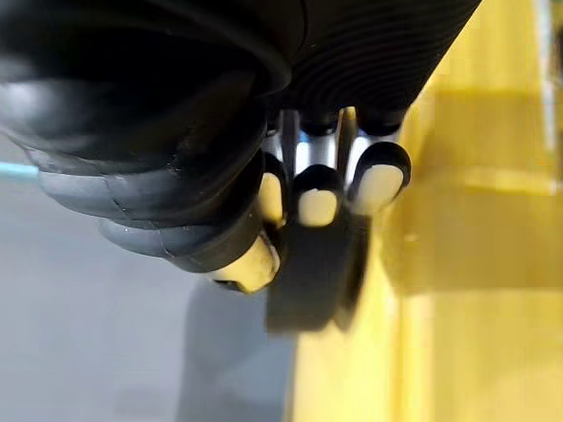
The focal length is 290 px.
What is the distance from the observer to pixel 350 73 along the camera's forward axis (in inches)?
3.37

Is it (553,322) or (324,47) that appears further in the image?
(553,322)

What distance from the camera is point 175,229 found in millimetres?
78

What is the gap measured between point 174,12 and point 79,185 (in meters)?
0.04

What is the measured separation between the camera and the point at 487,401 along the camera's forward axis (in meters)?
0.15

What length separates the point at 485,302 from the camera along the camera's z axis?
16.2cm

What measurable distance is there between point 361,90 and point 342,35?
0.02 metres

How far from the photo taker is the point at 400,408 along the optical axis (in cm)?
15.1

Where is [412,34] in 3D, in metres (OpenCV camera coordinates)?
(0.038, -0.051, 0.087)

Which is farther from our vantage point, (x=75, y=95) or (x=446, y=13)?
(x=446, y=13)

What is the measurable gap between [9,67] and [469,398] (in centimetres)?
21.9

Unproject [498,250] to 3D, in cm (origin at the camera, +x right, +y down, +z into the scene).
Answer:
(12.6, 2.3, 16.8)

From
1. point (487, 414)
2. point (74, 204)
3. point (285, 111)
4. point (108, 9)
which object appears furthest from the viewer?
point (487, 414)

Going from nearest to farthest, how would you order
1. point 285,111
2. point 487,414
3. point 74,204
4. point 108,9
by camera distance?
1. point 108,9
2. point 74,204
3. point 285,111
4. point 487,414

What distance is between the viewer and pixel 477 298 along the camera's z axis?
0.16 meters

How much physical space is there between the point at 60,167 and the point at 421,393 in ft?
0.60

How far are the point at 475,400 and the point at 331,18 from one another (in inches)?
7.59

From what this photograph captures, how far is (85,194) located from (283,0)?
0.06 m

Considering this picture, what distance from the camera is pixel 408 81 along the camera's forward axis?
0.298ft

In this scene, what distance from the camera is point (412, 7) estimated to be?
0.230ft

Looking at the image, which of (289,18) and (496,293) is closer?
(289,18)

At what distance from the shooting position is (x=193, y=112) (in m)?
0.06

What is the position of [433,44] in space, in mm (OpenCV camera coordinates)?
(44, -48, 86)
